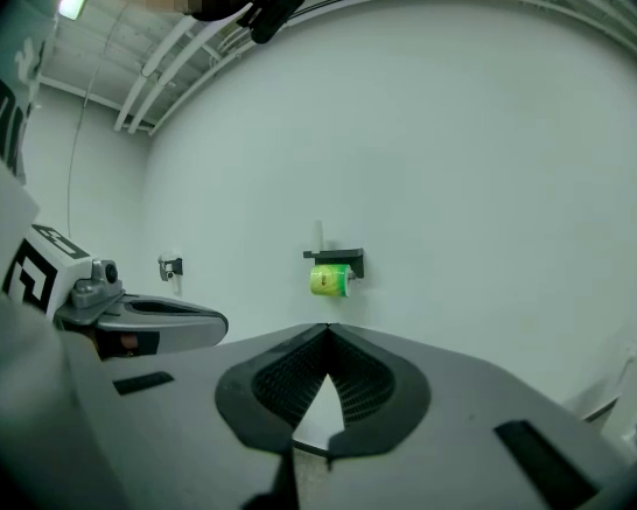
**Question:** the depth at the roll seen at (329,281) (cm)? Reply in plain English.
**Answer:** From where the picture was taken, the roll seen at (329,281) is about 48.8 centimetres away.

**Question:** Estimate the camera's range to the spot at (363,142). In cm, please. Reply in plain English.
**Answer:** In this image, the depth of the spot at (363,142) is roughly 52.4 centimetres.

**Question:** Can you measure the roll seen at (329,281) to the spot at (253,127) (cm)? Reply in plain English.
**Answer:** The vector from the roll seen at (329,281) to the spot at (253,127) has a length of 84.2 centimetres.

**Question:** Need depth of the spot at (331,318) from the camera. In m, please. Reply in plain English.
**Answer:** The range from the camera to the spot at (331,318) is 0.616 metres.

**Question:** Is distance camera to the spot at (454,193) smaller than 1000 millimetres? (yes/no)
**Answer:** yes

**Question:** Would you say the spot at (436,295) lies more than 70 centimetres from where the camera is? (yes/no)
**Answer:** no

